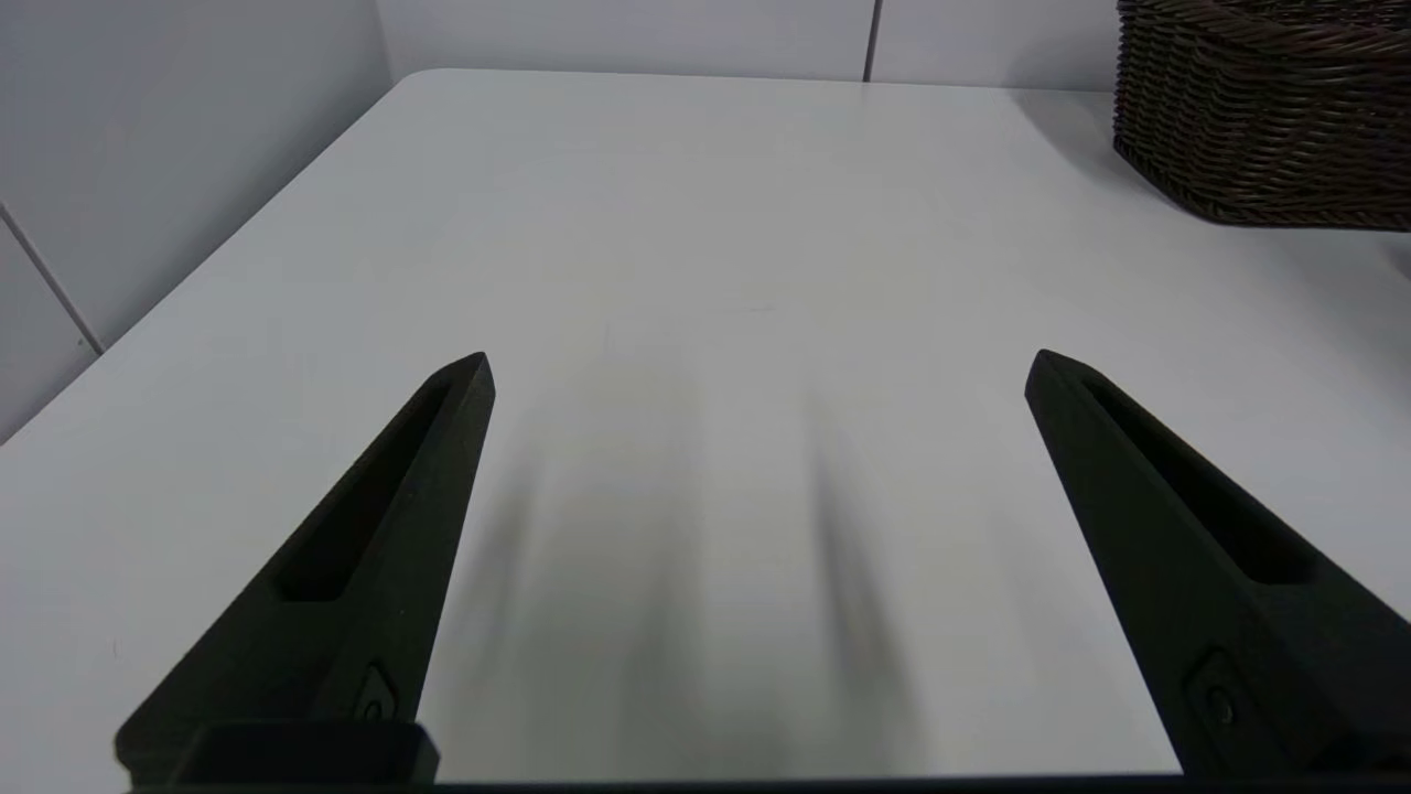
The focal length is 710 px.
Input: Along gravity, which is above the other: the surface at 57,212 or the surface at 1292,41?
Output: The surface at 1292,41
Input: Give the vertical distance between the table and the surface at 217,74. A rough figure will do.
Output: 6 centimetres
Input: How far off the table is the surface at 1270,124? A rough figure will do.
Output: 6 centimetres
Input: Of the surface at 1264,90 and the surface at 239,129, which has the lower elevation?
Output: The surface at 239,129
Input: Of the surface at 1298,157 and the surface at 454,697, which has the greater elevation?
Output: The surface at 1298,157
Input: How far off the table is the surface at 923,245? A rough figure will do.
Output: 0 centimetres
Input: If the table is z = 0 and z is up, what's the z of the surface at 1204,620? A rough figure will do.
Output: 12 centimetres
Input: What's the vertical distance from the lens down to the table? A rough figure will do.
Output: 18 centimetres
